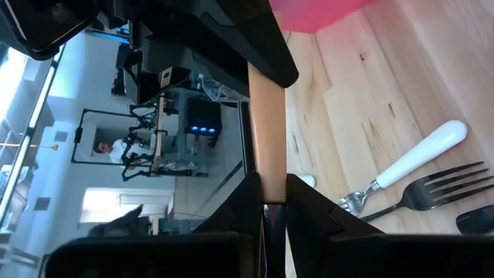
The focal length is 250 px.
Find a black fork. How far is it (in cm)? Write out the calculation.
Pixel: (424, 192)
Edge pixels: (421, 179), (431, 209)
Apparent size = sqrt((431 - 421)^2 + (209 - 179)^2) = 32 px
Real size: about 2.4 cm
Distance from the camera = focal length * real size / apparent size = 250 * 2.4 / 32 = 18.8 cm
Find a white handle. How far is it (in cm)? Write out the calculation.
Pixel: (448, 135)
Edge pixels: (377, 181), (464, 124)
Apparent size = sqrt((464 - 377)^2 + (181 - 124)^2) = 104 px
Real size: about 8.4 cm
Distance from the camera = focal length * real size / apparent size = 250 * 8.4 / 104 = 20.2 cm
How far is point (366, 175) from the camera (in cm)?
26.3
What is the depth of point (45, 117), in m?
3.611
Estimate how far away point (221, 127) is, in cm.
337.8
